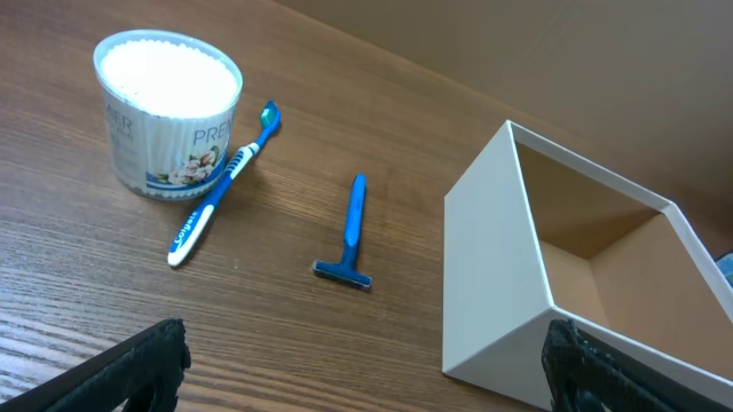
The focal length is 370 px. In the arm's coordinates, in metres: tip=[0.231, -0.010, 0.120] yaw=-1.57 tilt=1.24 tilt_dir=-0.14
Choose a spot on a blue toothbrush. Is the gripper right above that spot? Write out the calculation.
Blue toothbrush: at (197, 221)
Where the gripper would land: below the picture
Offset right in the picture ≈ -0.068 m
Offset up in the picture ≈ 0.120 m
Picture right, in the arm's axes = (cos(yaw), sin(yaw)) = (cos(-1.57), sin(-1.57)) = (0.001, -1.000)
Picture up, in the arm's axes = (-sin(yaw), cos(yaw)) = (1.000, 0.001)
Move = offset right × picture right + offset up × picture up = -0.068 × (0.001, -1.000) + 0.120 × (1.000, 0.001) = (0.120, 0.068) m
New position = tip + move = (0.231, -0.010) + (0.120, 0.068) = (0.351, 0.058) m
Length of the move = √(0.120² + 0.068²) = 0.138 m
Lined up (within 0.02 m)? 0.138 ≥ 0.02, so no
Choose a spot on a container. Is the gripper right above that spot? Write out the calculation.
Container: at (168, 149)
Where the gripper would land: below the picture
Offset right in the picture ≈ -0.092 m
Offset up in the picture ≈ 0.136 m
Picture right, in the arm's axes = (cos(yaw), sin(yaw)) = (cos(-1.57), sin(-1.57)) = (0.001, -1.000)
Picture up, in the arm's axes = (-sin(yaw), cos(yaw)) = (1.000, 0.001)
Move = offset right × picture right + offset up × picture up = -0.092 × (0.001, -1.000) + 0.136 × (1.000, 0.001) = (0.136, 0.092) m
New position = tip + move = (0.231, -0.010) + (0.136, 0.092) = (0.367, 0.082) m
Length of the move = √(0.136² + 0.092²) = 0.164 m
Lined up (within 0.02 m)? 0.164 ≥ 0.02, so no
